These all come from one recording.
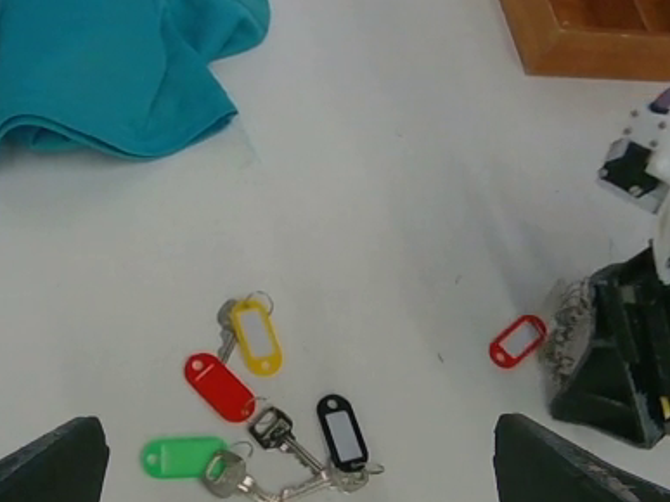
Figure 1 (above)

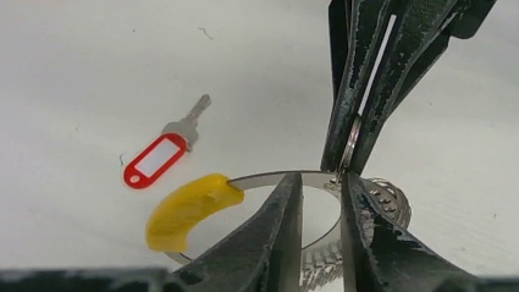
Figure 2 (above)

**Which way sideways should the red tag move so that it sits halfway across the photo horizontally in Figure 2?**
right

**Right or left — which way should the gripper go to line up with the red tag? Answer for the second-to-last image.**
right

